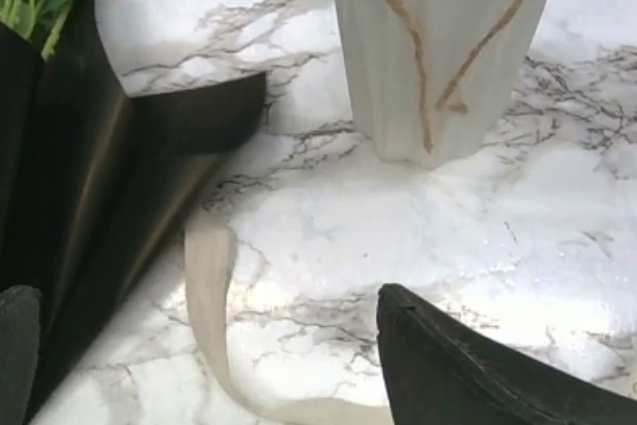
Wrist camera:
Operator: From the camera's spot, on which side of the cream ribbon at pixel (x=210, y=246) should I tell someone to look for the marble at pixel (x=587, y=236), right or left?
Robot: right
Operator: Sweeping your eyes left to right across the picture, which one do you see second, the marble at pixel (x=587, y=236) or the cream ribbon at pixel (x=210, y=246)?
Robot: the marble
